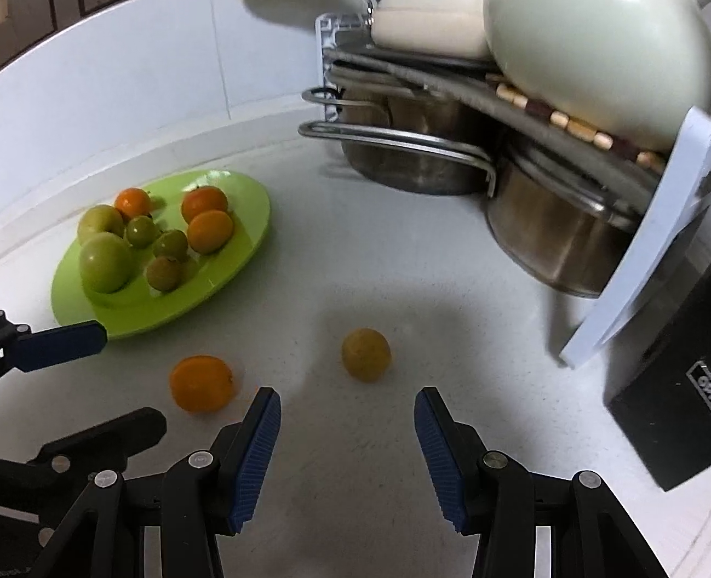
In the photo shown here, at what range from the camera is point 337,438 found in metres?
0.162

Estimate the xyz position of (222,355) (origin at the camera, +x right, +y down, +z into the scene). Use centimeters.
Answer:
(-8.3, 4.1, 19.6)

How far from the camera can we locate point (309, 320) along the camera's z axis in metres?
0.215

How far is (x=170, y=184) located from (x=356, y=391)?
0.303 m

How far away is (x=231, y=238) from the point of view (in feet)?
0.836

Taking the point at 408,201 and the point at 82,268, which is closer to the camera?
the point at 82,268

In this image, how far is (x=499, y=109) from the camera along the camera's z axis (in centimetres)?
15.8

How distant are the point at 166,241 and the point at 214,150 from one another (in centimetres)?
21.4

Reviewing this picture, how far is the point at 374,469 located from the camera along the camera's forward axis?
151mm

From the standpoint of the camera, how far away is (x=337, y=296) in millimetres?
230

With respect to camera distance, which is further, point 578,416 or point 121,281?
point 121,281

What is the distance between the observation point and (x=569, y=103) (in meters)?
0.127

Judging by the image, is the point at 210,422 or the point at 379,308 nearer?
the point at 210,422

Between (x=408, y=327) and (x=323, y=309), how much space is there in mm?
57

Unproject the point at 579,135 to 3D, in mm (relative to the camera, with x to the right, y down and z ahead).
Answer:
(112, -78, 128)

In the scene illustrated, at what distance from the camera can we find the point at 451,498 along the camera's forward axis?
7.2 cm

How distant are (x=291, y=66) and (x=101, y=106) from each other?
0.251m

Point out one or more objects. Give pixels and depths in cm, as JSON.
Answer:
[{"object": "yellowish fruit", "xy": [366, 353], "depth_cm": 17.3}]
